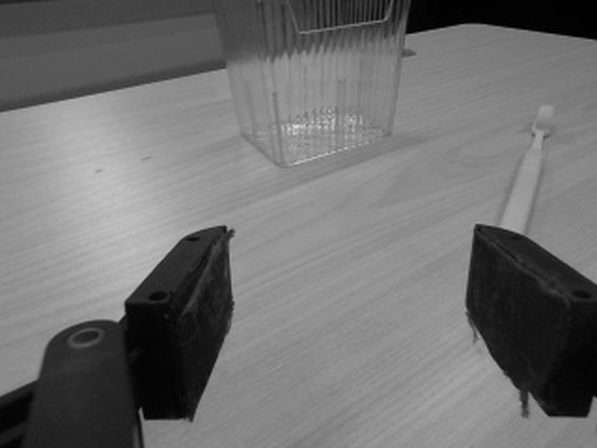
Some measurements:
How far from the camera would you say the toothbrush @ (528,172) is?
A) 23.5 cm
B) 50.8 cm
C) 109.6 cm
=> A
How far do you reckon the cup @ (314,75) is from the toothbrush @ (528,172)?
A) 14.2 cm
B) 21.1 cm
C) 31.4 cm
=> A
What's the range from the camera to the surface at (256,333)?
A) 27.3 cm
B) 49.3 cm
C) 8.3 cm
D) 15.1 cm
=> D
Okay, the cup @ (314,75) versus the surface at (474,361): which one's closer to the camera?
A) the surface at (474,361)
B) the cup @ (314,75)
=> A
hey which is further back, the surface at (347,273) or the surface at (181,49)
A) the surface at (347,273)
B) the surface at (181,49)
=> B
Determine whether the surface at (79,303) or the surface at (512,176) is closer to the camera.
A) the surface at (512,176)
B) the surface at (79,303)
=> B
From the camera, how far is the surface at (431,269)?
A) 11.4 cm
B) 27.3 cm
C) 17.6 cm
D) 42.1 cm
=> C
